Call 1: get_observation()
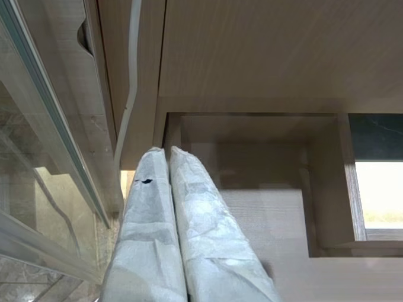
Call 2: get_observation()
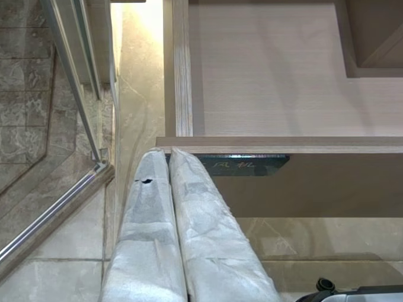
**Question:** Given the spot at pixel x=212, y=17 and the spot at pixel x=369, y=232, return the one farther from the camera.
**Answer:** the spot at pixel x=369, y=232

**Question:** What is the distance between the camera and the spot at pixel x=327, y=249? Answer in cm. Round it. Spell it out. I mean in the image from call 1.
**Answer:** sixty-nine centimetres

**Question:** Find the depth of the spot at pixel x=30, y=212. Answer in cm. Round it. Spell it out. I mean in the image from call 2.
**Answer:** sixty-three centimetres

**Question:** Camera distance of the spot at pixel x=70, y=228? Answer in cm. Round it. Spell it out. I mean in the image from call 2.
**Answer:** sixty-five centimetres

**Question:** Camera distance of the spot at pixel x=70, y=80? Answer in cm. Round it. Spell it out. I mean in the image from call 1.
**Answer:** thirty-four centimetres

